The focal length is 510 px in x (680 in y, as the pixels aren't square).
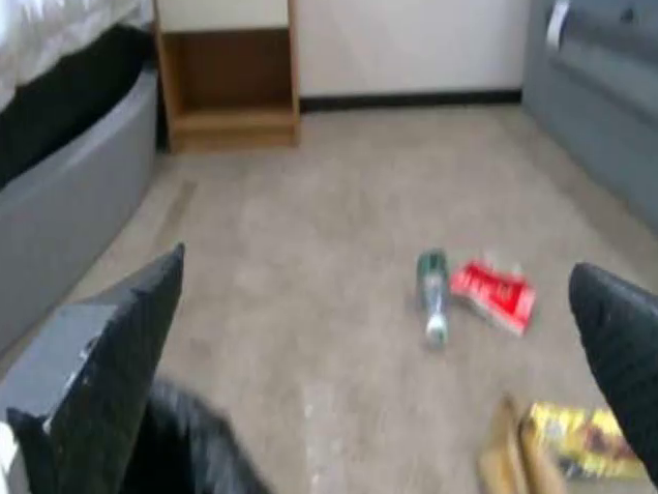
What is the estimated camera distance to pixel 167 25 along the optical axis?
1461 millimetres

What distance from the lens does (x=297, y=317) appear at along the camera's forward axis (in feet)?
2.964

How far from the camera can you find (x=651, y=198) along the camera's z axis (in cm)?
109.8

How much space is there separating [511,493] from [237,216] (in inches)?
32.37

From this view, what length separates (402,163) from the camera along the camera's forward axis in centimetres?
146.9

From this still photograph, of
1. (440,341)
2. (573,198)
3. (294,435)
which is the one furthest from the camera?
(573,198)

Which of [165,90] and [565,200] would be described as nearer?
[565,200]

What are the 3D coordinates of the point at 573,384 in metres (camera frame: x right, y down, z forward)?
(0.371, 0.156, 0.749)

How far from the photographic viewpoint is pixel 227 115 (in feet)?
5.273

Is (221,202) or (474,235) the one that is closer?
(474,235)

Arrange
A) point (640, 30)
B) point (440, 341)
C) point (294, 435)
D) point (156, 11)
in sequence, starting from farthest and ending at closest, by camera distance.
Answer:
point (156, 11) → point (640, 30) → point (440, 341) → point (294, 435)

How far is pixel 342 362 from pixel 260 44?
119.0 centimetres

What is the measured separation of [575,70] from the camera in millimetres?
1400

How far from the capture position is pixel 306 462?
0.653 m

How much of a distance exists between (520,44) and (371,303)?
1.260 metres

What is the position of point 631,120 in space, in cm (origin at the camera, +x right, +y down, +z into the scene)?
(69.7, -21.7, 115.3)

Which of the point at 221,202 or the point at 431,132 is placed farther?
the point at 431,132

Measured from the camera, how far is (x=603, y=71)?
125.0 centimetres

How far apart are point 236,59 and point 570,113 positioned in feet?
3.565

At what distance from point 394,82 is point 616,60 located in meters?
0.806

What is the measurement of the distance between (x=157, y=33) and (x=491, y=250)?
1033 mm

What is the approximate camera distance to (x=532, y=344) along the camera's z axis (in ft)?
2.704

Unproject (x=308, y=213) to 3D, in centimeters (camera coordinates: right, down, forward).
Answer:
(-4.7, -5.9, 122.9)
